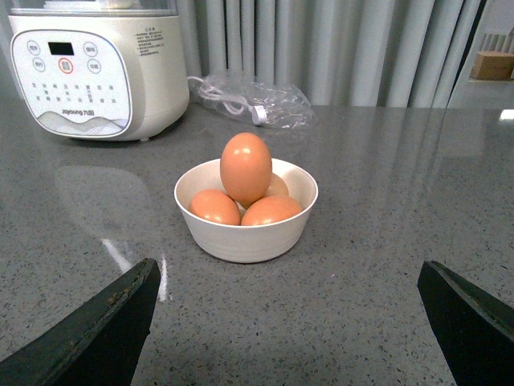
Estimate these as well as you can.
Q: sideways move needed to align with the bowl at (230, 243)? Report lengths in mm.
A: Left 28 mm
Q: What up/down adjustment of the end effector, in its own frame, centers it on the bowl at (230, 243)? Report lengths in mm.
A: Down 78 mm
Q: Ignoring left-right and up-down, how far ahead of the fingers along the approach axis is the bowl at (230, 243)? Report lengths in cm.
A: About 11.2 cm
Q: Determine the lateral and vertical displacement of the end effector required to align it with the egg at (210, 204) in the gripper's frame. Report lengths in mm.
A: Left 47 mm / down 64 mm
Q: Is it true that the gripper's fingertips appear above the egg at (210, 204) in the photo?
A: No
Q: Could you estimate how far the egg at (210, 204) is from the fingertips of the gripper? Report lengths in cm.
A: About 16.4 cm
